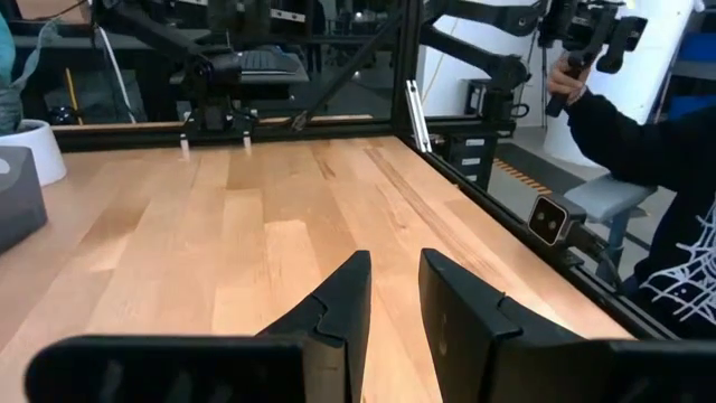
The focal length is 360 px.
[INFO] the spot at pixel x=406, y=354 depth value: 27 centimetres
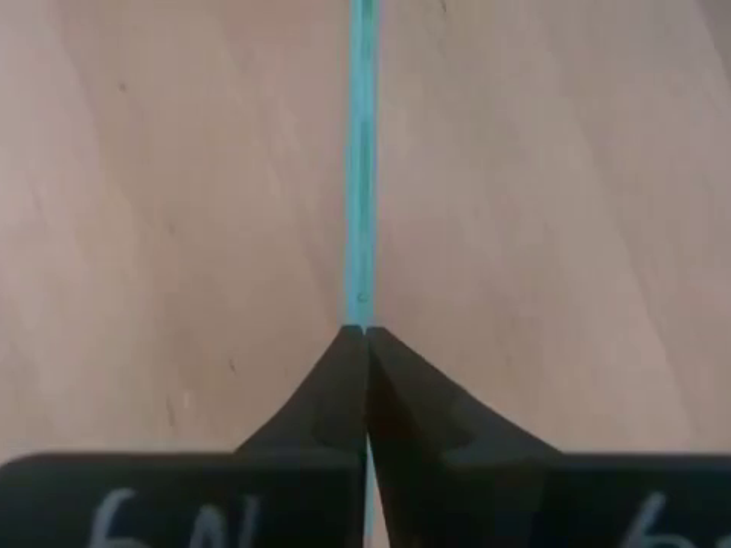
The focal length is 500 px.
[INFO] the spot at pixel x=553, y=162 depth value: 15 centimetres
